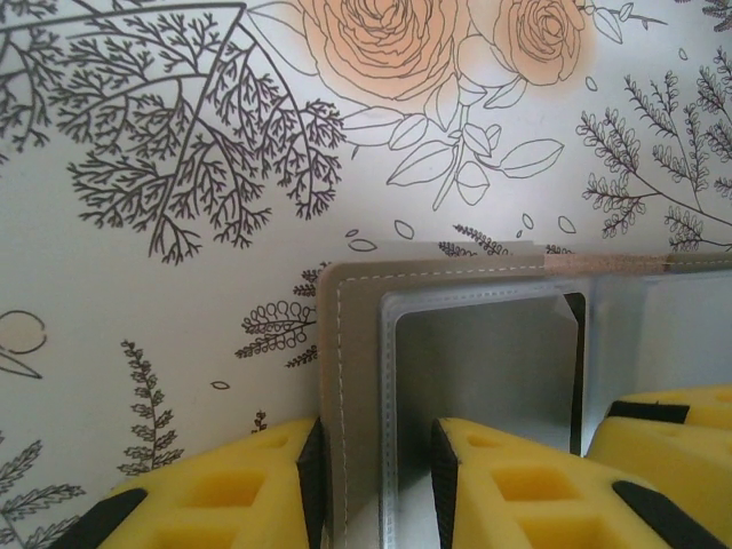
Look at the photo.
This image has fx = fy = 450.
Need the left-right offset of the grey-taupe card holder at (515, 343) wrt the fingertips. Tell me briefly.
Should be 3.2 centimetres to the right.
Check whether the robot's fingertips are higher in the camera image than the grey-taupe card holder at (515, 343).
No.
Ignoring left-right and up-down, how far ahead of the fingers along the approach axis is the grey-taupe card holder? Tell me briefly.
Estimated 1.7 centimetres.
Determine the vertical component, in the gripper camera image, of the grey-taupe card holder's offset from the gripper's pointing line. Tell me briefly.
Looks like 1.2 centimetres up.
